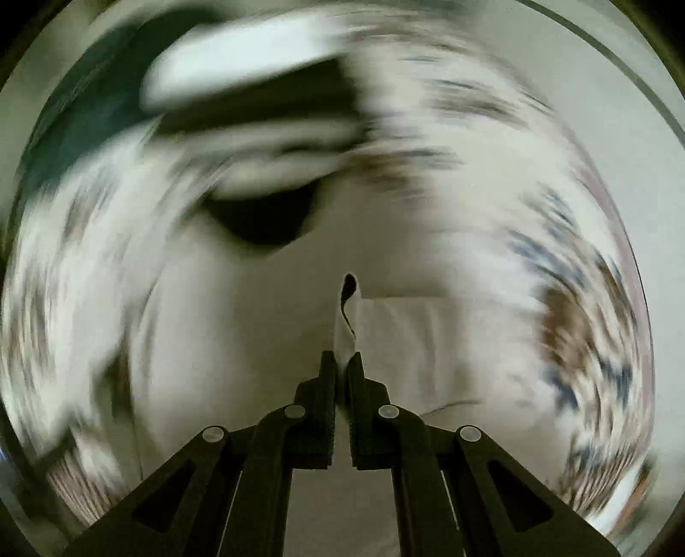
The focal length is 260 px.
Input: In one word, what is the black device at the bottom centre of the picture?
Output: Gripper
Input: So how far away from us is point <411, 302> in this picture in centimetres?
Output: 12.9 cm
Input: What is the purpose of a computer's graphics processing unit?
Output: Rendering images and performing parallel calculations
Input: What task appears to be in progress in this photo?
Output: A piece of pale fabric is being pinched and lifted, possibly to fold it.
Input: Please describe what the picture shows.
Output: A black two-fingered gripper pinches a pale piece of cloth above a blurred, patterned fabric surface in a wide-angle view.
Input: From where the camera stands, is the garment seen at <428, 334> or point <172, 122> closer?
Output: the garment seen at <428, 334>
Input: Is it more than 1.8 cm from the camera to point <404, 491>? (Y/N)
Output: Y
